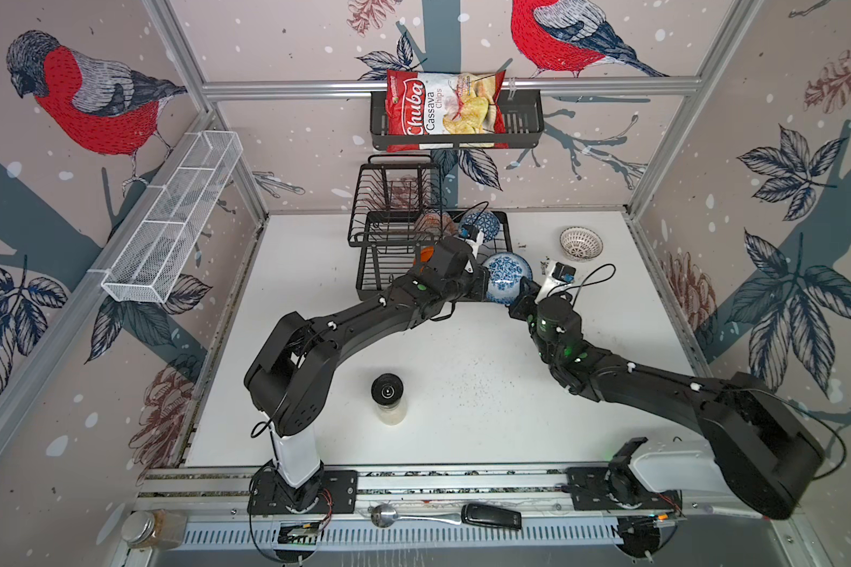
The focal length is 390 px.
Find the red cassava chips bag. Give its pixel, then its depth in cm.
(467, 120), 90.6 cm
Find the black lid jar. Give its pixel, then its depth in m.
(387, 389), 0.761 m
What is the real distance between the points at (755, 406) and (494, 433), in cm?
49.3
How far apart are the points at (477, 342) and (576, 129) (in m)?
0.649
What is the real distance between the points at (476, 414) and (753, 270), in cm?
65.6
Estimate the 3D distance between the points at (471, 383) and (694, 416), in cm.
48.1
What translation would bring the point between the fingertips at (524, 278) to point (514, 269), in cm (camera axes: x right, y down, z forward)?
-1.7, -1.9, 1.4
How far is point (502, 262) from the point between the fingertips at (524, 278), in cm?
5.8
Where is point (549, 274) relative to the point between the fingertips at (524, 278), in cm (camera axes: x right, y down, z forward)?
2.3, -1.7, -10.5
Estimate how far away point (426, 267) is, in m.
0.695
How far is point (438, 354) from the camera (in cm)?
93.5
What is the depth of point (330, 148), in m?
1.118
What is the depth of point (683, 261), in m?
1.059
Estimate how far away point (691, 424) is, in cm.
48.9
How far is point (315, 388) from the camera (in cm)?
47.4
